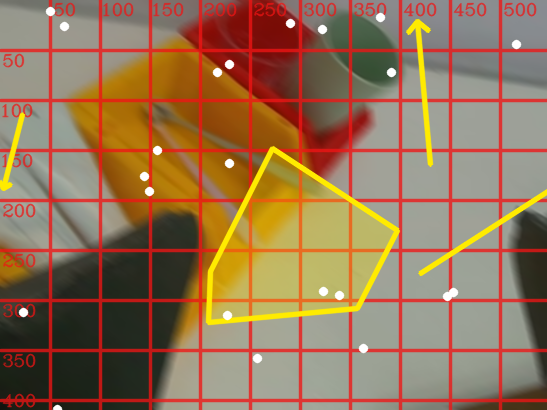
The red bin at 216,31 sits 40.2 cm from the gripper's fingertips.
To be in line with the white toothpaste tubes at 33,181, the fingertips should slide 21.3 cm left.
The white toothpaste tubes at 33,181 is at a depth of 36.6 cm.
